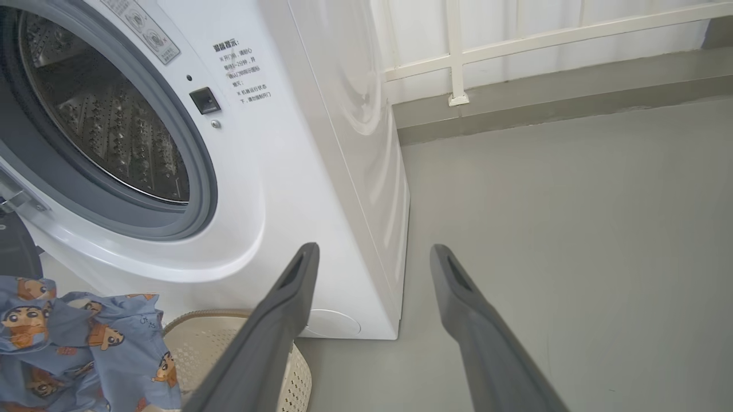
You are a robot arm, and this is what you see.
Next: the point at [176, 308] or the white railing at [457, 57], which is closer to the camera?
The point at [176, 308].
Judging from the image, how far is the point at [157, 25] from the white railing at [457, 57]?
913 mm.
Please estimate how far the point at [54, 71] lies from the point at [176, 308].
425 mm.
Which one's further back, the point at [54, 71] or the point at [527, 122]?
The point at [527, 122].
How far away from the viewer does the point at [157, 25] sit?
218 mm.
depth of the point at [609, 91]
810 mm.
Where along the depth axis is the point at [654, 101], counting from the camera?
793 mm.
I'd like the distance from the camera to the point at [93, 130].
439 mm.
